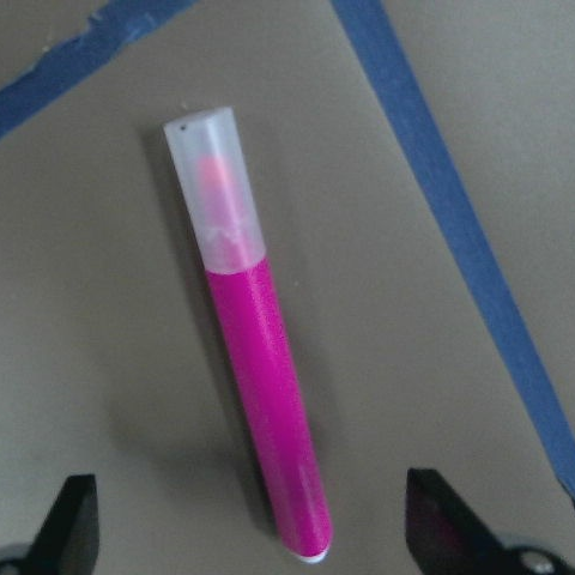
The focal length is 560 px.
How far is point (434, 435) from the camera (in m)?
0.169
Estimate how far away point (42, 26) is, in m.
0.119
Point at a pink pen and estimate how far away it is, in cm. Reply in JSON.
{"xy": [203, 140], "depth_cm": 12.2}
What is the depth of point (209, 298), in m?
0.145
